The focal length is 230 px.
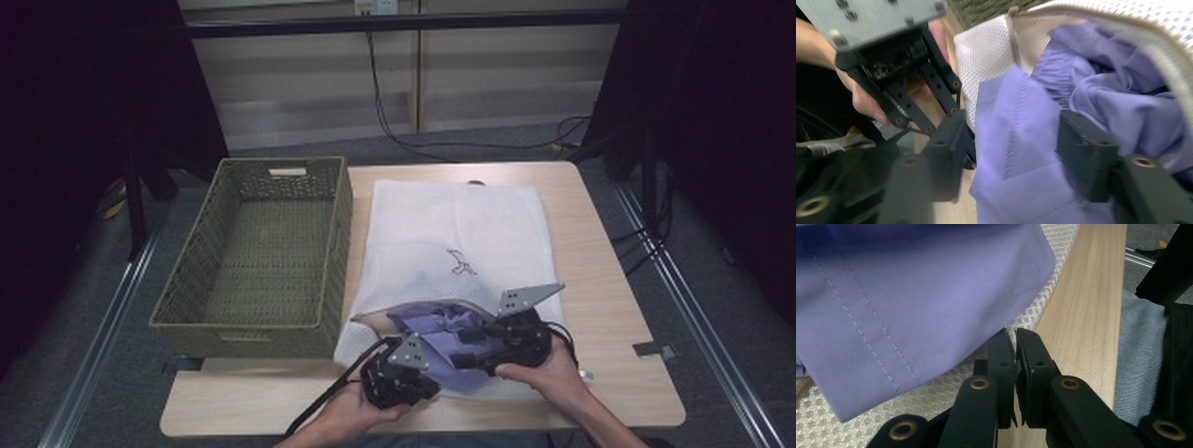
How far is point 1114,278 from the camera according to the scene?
178mm

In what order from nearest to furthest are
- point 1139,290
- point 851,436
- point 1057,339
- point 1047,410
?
point 1047,410 < point 851,436 < point 1057,339 < point 1139,290

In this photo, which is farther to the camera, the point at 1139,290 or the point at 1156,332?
the point at 1139,290

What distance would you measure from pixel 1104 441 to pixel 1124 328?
6.73 inches

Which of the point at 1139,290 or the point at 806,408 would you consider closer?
the point at 806,408

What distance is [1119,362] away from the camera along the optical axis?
176 mm

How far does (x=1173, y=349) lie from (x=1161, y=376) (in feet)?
0.079

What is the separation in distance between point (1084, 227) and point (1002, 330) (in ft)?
0.464

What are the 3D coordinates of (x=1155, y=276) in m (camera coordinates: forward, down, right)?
(0.351, -0.090, 0.246)

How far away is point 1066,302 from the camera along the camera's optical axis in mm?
161

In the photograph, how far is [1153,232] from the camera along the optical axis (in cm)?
145.9

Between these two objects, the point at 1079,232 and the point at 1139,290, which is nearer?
the point at 1079,232

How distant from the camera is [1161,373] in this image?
0.175 m

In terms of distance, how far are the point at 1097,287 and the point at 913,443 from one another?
16.5cm

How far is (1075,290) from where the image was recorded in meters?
0.166

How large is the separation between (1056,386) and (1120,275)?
152 mm

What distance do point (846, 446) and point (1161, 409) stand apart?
0.197m

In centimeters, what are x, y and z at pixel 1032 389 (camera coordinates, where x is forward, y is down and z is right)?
(7.6, 1.8, 1.2)

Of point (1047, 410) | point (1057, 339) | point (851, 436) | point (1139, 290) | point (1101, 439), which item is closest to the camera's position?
point (1101, 439)

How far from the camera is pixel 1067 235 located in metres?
0.185

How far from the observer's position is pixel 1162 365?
17.7 centimetres

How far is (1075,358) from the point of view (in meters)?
0.145

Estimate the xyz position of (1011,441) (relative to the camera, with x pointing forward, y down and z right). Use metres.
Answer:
(0.119, 0.055, 0.009)
